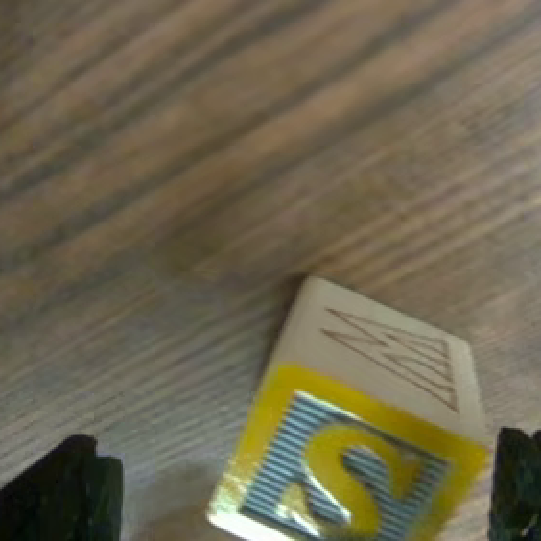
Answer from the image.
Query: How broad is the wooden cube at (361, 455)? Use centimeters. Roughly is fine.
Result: About 3 centimeters.
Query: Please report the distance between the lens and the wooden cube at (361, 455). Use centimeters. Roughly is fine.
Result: About 8 centimeters.
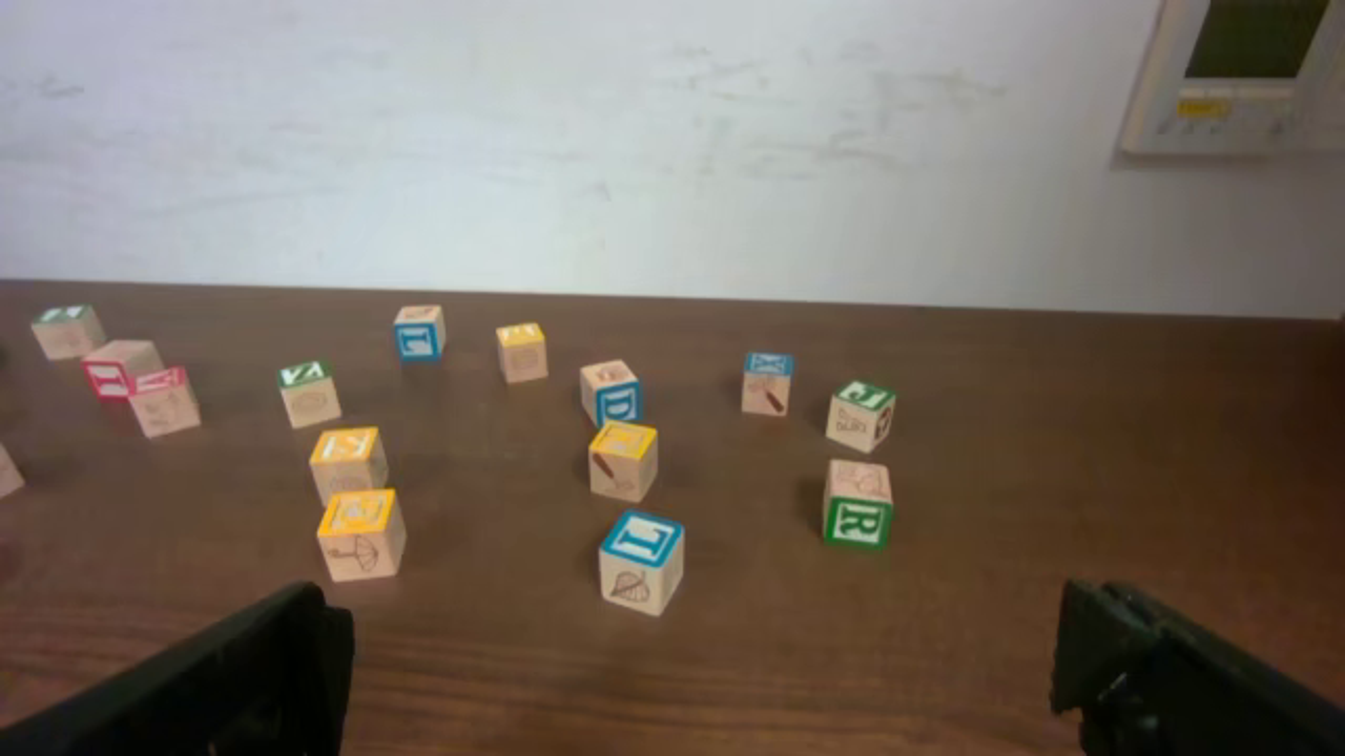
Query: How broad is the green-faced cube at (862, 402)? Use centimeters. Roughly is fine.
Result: About 4 centimeters.
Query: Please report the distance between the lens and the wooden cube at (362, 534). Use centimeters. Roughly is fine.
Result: About 31 centimeters.
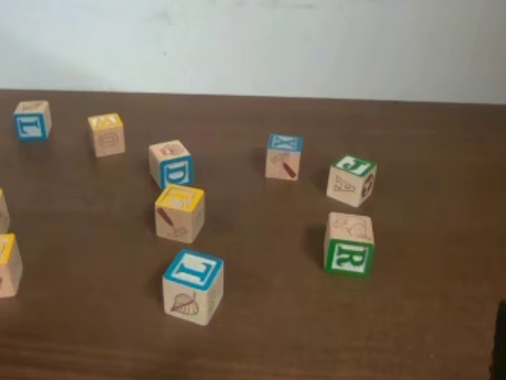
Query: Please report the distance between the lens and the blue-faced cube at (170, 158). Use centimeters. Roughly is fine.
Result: About 43 centimeters.
